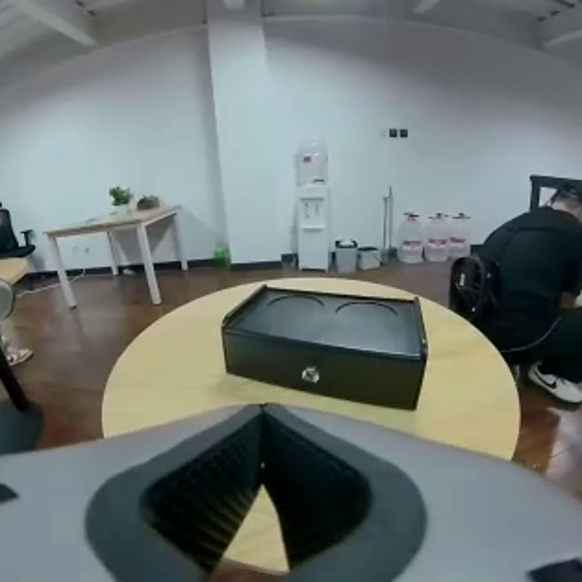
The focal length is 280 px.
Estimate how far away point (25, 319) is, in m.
2.14
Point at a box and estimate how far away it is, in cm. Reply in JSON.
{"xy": [325, 343], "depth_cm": 29.3}
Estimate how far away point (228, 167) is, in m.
2.64
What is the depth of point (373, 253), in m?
2.64
